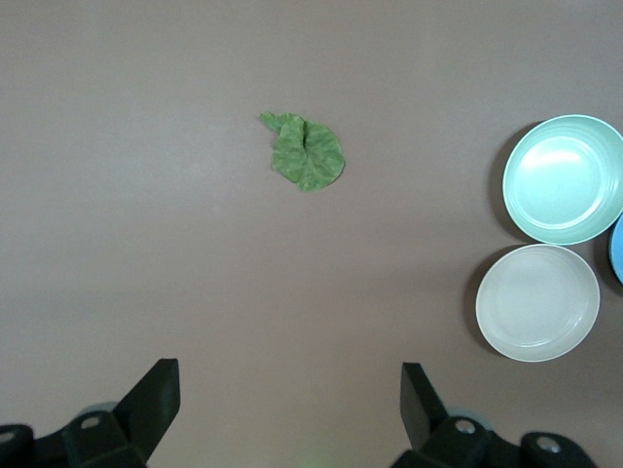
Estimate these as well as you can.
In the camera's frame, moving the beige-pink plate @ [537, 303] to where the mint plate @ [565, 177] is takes 1.0 inches right, 8.0 inches up and 1.2 inches back.
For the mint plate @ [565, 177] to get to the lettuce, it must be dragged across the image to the left.
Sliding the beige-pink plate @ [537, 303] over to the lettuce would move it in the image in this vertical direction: up.
